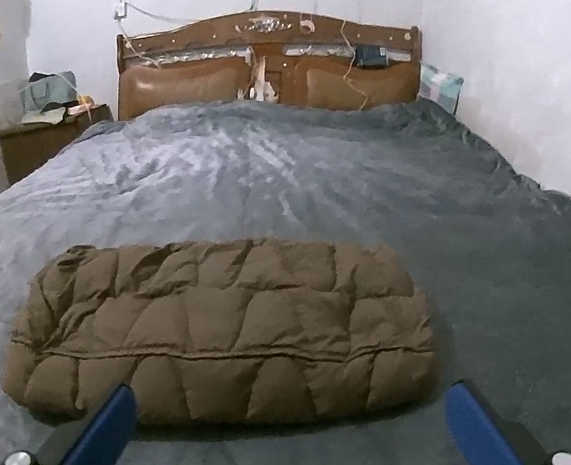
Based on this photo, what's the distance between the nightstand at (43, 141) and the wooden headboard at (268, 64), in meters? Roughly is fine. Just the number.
1.4
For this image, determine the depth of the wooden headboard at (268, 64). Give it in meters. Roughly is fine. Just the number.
2.0
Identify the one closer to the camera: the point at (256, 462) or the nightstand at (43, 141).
point at (256, 462)
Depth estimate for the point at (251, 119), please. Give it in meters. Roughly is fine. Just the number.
1.7
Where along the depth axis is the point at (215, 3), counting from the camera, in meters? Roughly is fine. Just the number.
1.9
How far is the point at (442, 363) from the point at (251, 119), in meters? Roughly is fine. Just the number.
1.5
